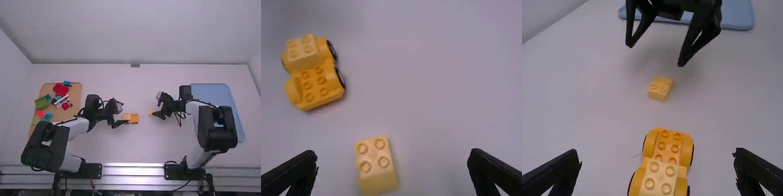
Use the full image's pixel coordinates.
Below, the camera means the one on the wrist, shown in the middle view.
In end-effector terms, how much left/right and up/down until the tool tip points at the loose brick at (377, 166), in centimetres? 1 cm to the left, 4 cm down
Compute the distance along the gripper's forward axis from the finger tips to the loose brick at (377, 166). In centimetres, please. 3 cm
